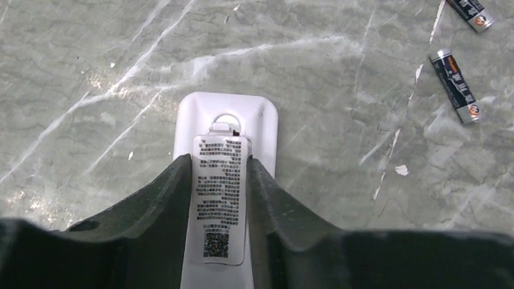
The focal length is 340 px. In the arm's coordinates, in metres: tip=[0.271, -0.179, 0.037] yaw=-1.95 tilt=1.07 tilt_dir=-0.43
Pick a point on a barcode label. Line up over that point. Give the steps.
Barcode label: pixel (218, 203)
Where the gripper would land: (219, 166)
Offset right in the picture ≈ 0.000 m
Offset up in the picture ≈ -0.016 m
Picture right, in the arm's axes = (cos(yaw), sin(yaw)) = (cos(-1.95), sin(-1.95)) = (-0.370, -0.929)
Picture up, in the arm's axes = (-sin(yaw), cos(yaw)) = (0.929, -0.370)
Move = offset right · picture right + offset up · picture up = 0.000 · (-0.370, -0.929) + (-0.016) · (0.929, -0.370) = (-0.015, 0.006) m
New position = tip + move = (0.271, -0.179) + (-0.015, 0.006) = (0.256, -0.173) m
Distance to move = √((-0.015)² + 0.006²) = 0.016 m
Lined up to begin with (within 0.02 m)? 0.016 < 0.02, so yes
